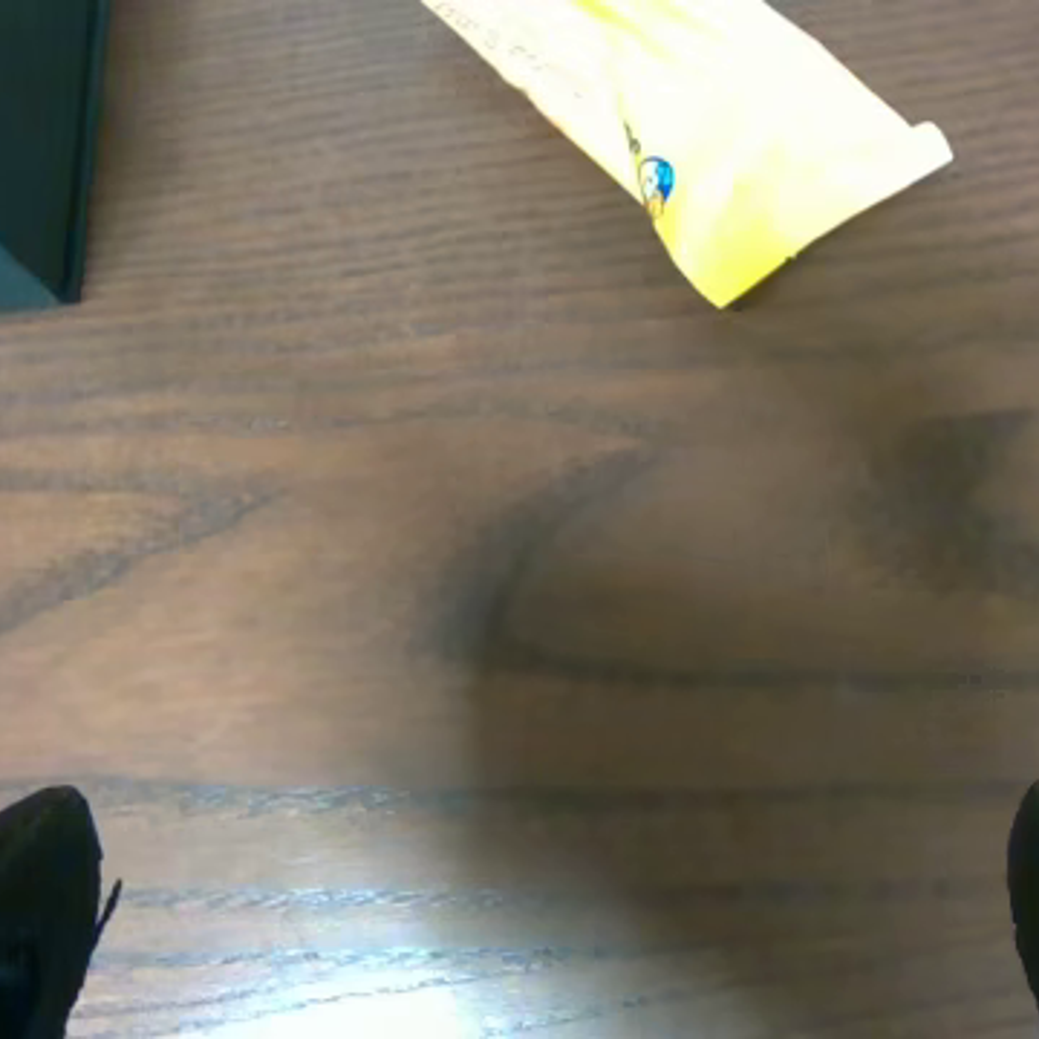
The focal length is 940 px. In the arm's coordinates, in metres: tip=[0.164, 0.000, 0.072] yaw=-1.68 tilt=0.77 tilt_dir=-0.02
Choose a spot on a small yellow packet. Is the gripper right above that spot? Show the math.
Small yellow packet: pixel (711, 105)
Where the gripper would land: (578, 852)
Error right in the picture ≈ 0.029 m
Error up in the picture ≈ 0.143 m
Picture right, in the arm's axes = (cos(yaw), sin(yaw)) = (cos(-1.68), sin(-1.68)) = (-0.109, -0.994)
Picture up, in the arm's axes = (-sin(yaw), cos(yaw)) = (0.994, -0.109)
Move = error right × picture right + error up × picture up = 0.029 × (-0.109, -0.994) + 0.143 × (0.994, -0.109) = (0.139, -0.044) m
New position = tip + move = (0.164, 0.000) + (0.139, -0.044) = (0.303, -0.044) m
Distance to move = √(0.139² + (-0.044)²) = 0.146 m
Lined up (within 0.02 m)? 0.146 ≥ 0.02, so no
